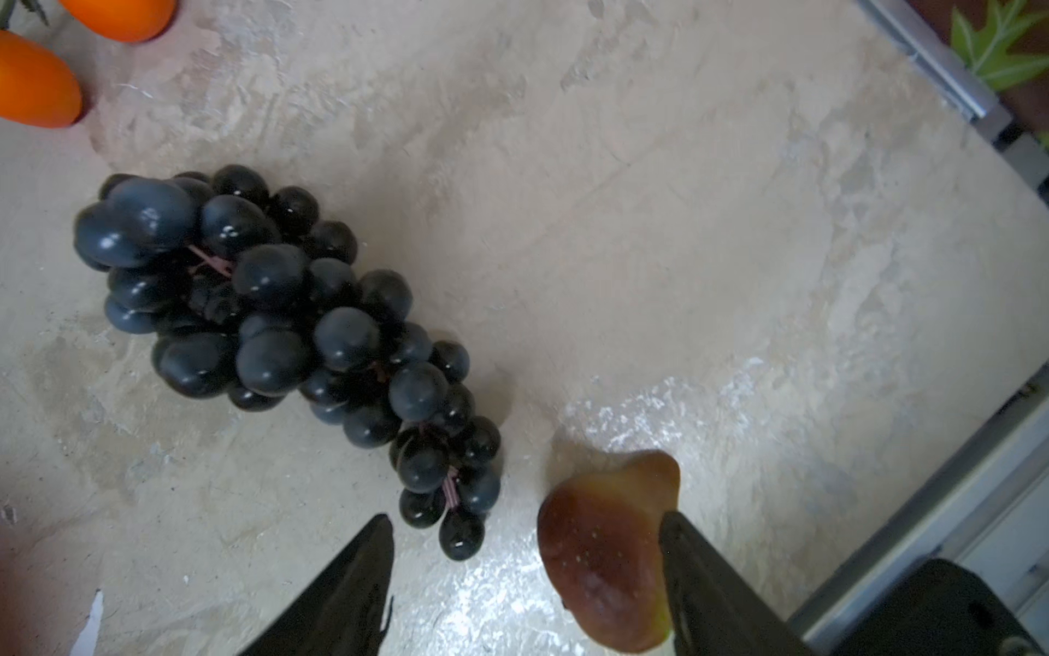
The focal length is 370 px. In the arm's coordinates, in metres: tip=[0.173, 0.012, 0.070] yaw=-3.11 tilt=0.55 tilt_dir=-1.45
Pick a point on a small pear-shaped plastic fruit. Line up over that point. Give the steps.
Small pear-shaped plastic fruit: at (602, 511)
Spot straight below the gripper: (528, 463)
Offset right in the image ≈ 0.025 m
Offset up in the image ≈ -0.004 m
Image right, in the arm's axes = (cos(yaw), sin(yaw)) = (cos(-3.11), sin(-3.11)) = (-1.000, -0.032)
Image up, in the arm's axes = (-sin(yaw), cos(yaw)) = (0.032, -1.000)
Move = offset right × image right + offset up × image up = 0.025 × (-1.000, -0.032) + (-0.004) × (0.032, -1.000) = (-0.025, 0.003) m
Target = tip + move = (0.173, 0.012) + (-0.025, 0.003) = (0.148, 0.015) m
Distance to move = √((-0.025)² + 0.003²) = 0.025 m
Lined up already (within 0.02 m)? 0.025 ≥ 0.02, so no
